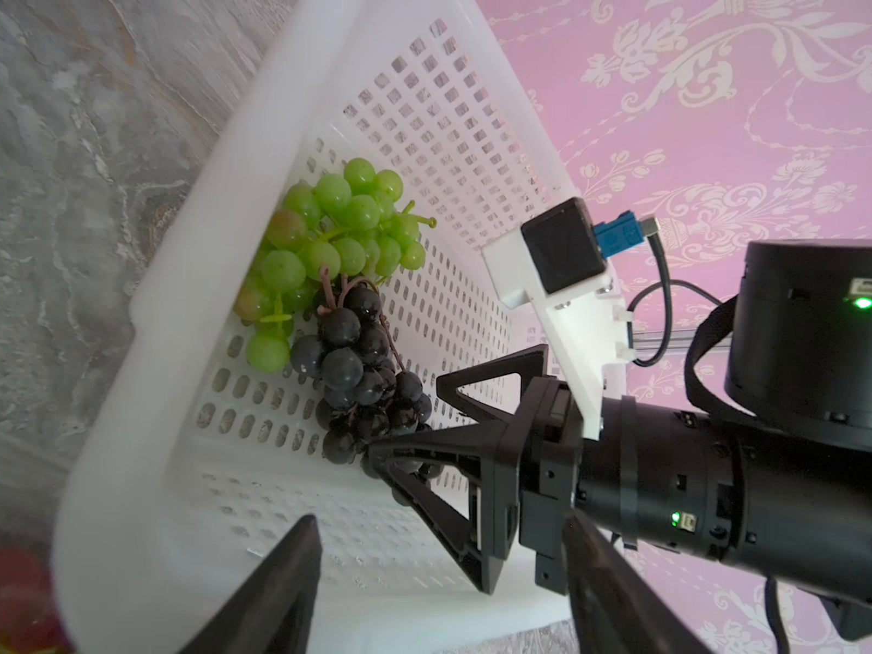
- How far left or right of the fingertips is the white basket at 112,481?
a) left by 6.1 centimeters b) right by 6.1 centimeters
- a)
